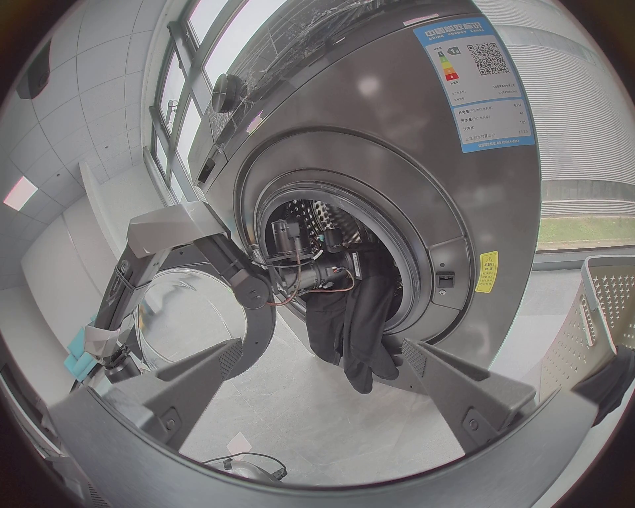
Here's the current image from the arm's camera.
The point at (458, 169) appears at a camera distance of 109 mm.
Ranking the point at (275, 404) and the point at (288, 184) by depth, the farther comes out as the point at (275, 404).
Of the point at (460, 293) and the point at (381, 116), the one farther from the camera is the point at (460, 293).
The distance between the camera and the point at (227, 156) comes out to 255 mm.
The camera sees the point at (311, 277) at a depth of 299 mm.
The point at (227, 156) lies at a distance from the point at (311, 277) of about 263 mm.
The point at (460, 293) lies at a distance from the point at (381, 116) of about 211 mm.
